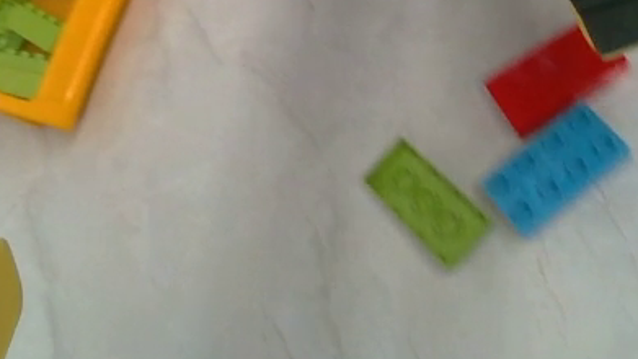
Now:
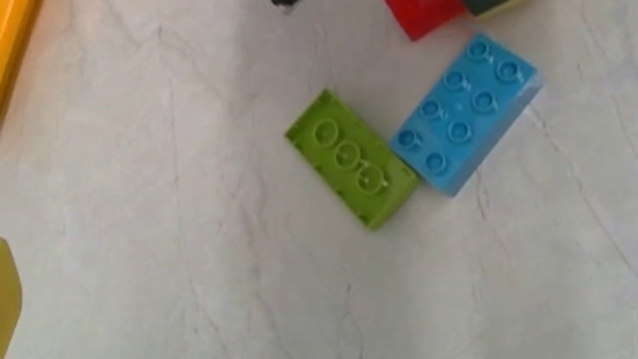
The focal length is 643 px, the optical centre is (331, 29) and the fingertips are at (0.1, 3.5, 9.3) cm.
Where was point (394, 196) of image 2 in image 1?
[466, 243]
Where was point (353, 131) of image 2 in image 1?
[429, 179]
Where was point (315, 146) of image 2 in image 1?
[392, 188]
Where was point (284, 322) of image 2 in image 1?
[349, 341]
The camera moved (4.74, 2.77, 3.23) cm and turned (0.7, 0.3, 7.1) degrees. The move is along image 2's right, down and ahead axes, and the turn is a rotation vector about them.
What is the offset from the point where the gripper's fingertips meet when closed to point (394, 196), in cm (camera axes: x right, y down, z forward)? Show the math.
Match in image 1: (466, 243)
Lens distortion: small
With the camera's turn undone = (466, 243) rotated by (-0.7, -0.3, -7.1) degrees = (489, 233)
Shift in x = 489 - 394 = 95 px
Pixels from centre = 489 - 331 = 158 px
Depth = (focal length × move right - pixels from centre × move ahead) / shift = (643 × 4.74 - 158 × 3.23) / 95 = (3047.82 - 510.34) / 95 = 2537.48 / 95 = 26.7 cm
Right of the camera = (x - centre x) × depth / focal length = (394 - 331) × 26.7 / 643 = 2.6 cm
Down from the camera = (y - centre y) × depth / focal length = (196 - 29) × 26.7 / 643 = 6.9 cm
Offset = (right, down, depth) - fingertips = (2.6, 6.9, 26.7) - (0.1, 3.5, 9.3) = (2.5, 3.4, 17.4) cm
Would closing now pinch that exact spot? no
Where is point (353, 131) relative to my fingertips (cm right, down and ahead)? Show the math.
Match in image 1: (429, 179)
Lens distortion: small
With the camera's turn undone = (429, 179) rotated by (-0.7, -0.3, -7.1) degrees = (444, 174)
Shift in x = 444 - 353 = 91 px
Pixels from centre = 444 - 331 = 113 px
Depth = (focal length × move right - pixels from centre × move ahead) / shift = (643 × 4.74 - 113 × 3.23) / 91 = (3047.82 - 364.99) / 91 = 2682.83 / 91 = 29.5 cm
Right of the camera = (x - centre x) × depth / focal length = (353 - 331) × 29.5 / 643 = 1.0 cm
Down from the camera = (y - centre y) × depth / focal length = (131 - 29) × 29.5 / 643 = 4.7 cm
Offset = (right, down, depth) - fingertips = (1.0, 4.7, 29.5) - (0.1, 3.5, 9.3) = (0.9, 1.2, 20.2) cm
Would closing now pinch that exact spot? no
